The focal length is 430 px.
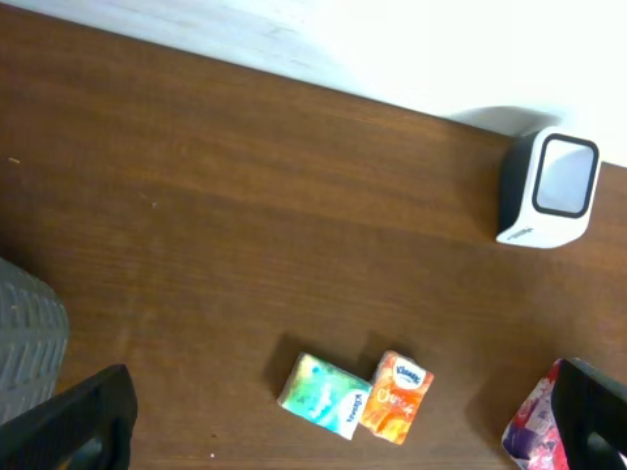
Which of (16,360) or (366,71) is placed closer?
(16,360)

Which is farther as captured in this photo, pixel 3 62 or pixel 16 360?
pixel 3 62

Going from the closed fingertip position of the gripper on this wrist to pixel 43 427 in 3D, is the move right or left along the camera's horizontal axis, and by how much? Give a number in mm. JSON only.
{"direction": "left", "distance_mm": 51}

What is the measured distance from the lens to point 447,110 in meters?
0.50

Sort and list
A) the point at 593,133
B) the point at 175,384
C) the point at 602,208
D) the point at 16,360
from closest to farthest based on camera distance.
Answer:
the point at 16,360 < the point at 175,384 < the point at 593,133 < the point at 602,208

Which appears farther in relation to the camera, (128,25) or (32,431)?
(128,25)

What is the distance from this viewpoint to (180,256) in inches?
16.66

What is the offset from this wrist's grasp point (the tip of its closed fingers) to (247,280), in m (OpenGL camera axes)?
(-0.072, -0.011, -0.335)

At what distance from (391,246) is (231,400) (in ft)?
0.74

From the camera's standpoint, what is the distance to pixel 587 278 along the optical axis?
1.666 feet

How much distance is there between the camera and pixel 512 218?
1.481 feet

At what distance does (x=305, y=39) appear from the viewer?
42.1 cm

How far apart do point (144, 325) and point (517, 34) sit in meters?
0.43

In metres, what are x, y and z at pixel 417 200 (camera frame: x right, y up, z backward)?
(0.121, 0.040, -0.484)

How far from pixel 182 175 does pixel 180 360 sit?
18.1 centimetres

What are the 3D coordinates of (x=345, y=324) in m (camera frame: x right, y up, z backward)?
(0.034, -0.093, -0.440)

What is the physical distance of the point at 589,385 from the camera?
77 millimetres

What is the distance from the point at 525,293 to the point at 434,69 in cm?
27.9

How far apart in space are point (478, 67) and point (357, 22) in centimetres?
13.1

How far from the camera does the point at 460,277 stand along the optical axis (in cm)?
47.5

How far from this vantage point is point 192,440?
1.289 feet

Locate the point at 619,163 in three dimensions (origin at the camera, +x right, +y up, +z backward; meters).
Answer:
(0.424, 0.099, -0.551)

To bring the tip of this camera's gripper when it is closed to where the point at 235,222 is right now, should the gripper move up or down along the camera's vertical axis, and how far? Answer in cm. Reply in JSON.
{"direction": "up", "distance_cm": 4.7}

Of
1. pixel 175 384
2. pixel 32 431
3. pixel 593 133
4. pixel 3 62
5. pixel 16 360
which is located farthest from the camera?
pixel 593 133

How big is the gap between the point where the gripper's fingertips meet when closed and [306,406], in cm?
31.7

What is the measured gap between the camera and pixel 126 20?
440 mm

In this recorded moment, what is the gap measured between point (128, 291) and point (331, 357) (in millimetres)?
204
